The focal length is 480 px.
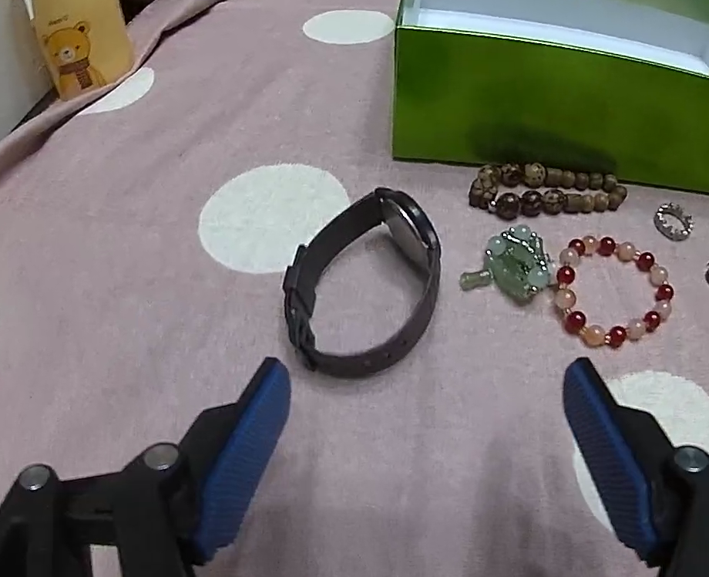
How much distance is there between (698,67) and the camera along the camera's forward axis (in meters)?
0.30

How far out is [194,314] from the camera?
7.34 inches

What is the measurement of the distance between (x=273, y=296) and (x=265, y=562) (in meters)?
0.10

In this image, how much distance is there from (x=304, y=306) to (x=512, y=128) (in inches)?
5.01

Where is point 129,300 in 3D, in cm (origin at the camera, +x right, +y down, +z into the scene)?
(-9.9, 0.7, 19.1)

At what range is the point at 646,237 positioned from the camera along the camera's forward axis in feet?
0.65

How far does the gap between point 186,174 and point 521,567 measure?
23.1 cm

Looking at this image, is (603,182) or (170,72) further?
(170,72)

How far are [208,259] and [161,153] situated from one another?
9.0 cm

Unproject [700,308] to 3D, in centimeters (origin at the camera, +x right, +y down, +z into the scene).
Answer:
(15.4, 1.3, 17.3)

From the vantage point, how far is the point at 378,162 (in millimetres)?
235

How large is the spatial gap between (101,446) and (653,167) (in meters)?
0.29

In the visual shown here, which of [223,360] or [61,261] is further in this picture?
[61,261]

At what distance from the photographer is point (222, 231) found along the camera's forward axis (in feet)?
0.69

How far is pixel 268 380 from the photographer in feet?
0.35

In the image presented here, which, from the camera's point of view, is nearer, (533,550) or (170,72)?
(533,550)

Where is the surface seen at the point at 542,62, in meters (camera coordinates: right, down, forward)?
(0.078, -0.096, 0.174)

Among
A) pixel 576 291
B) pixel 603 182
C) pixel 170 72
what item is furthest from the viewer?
pixel 170 72

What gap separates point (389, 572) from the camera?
12.8 cm

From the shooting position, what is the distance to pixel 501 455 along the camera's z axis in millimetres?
148

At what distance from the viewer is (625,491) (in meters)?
0.07

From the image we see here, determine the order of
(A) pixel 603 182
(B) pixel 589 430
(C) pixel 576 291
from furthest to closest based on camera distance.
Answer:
(A) pixel 603 182 > (C) pixel 576 291 > (B) pixel 589 430

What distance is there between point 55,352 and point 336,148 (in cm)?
17.3
